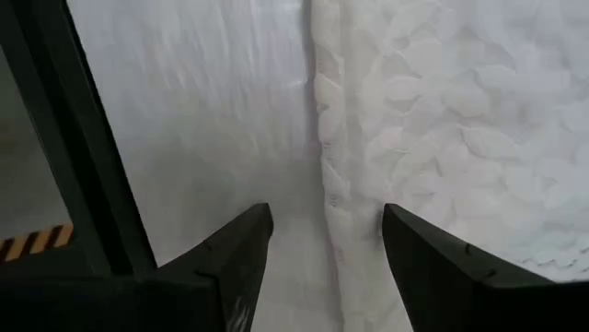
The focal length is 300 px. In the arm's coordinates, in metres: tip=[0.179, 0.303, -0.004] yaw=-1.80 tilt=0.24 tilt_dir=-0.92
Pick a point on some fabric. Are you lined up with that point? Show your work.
Fabric: pixel (453, 88)
Spot straight below the gripper: (324, 217)
Gap right in the picture ≈ 0.047 m
Gap up in the picture ≈ 0.047 m
Picture right, in the arm's axes = (cos(yaw), sin(yaw)) = (cos(-1.80), sin(-1.80)) = (-0.227, -0.974)
Picture up, in the arm's axes = (-sin(yaw), cos(yaw)) = (0.974, -0.227)
Move = gap right · picture right + gap up · picture up = 0.047 · (-0.227, -0.974) + 0.047 · (0.974, -0.227) = (0.035, -0.056) m
Goal = tip + move = (0.179, 0.303) + (0.035, -0.056) = (0.214, 0.247) m
Distance to move = √(0.035² + (-0.056)²) = 0.066 m
Lined up (within 0.02 m)? 0.066 ≥ 0.02, so no
